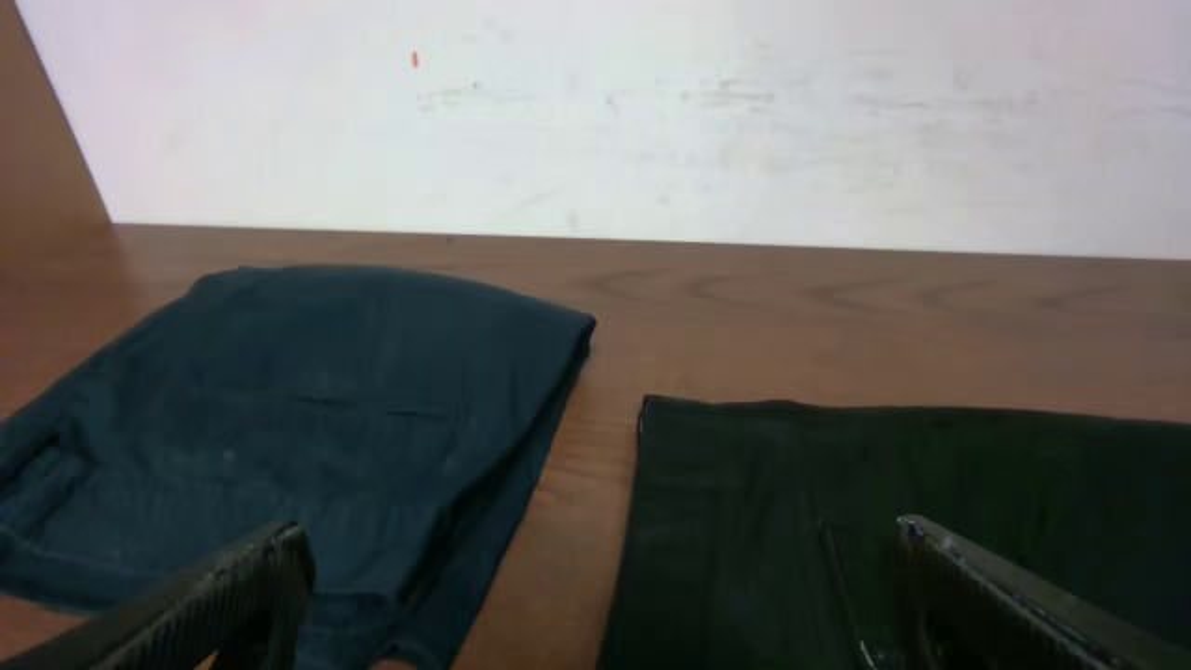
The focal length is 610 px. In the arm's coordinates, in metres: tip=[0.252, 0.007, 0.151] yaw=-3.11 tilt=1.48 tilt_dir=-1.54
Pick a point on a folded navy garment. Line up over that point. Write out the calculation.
Folded navy garment: at (298, 428)
Spot straight below the gripper: below the image
Error right in the image ≈ -0.146 m
Error up in the image ≈ 0.167 m
Image right, in the arm's axes = (cos(yaw), sin(yaw)) = (cos(-3.11), sin(-3.11)) = (-1.000, -0.032)
Image up, in the arm's axes = (-sin(yaw), cos(yaw)) = (0.032, -1.000)
Move = error right * image right + error up * image up = -0.146 * (-1.000, -0.032) + 0.167 * (0.032, -1.000) = (0.151, -0.162) m
Target = tip + move = (0.252, 0.007) + (0.151, -0.162) = (0.403, -0.155) m
Length of the move = sqrt(0.151^2 + (-0.162)^2) = 0.221 m
Lined up already (within 0.02 m)? 0.221 >= 0.02, so no
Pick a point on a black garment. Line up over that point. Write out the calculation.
Black garment: at (886, 516)
Spot straight below the gripper: below the image
Error right in the image ≈ 0.149 m
Error up in the image ≈ 0.146 m
Image right, in the arm's axes = (cos(yaw), sin(yaw)) = (cos(-3.11), sin(-3.11)) = (-1.000, -0.032)
Image up, in the arm's axes = (-sin(yaw), cos(yaw)) = (0.032, -1.000)
Move = error right * image right + error up * image up = 0.149 * (-1.000, -0.032) + 0.146 * (0.032, -1.000) = (-0.144, -0.151) m
Target = tip + move = (0.252, 0.007) + (-0.144, -0.151) = (0.108, -0.144) m
Length of the move = sqrt((-0.144)^2 + (-0.151)^2) = 0.209 m
Lined up already (within 0.02 m)? 0.209 >= 0.02, so no
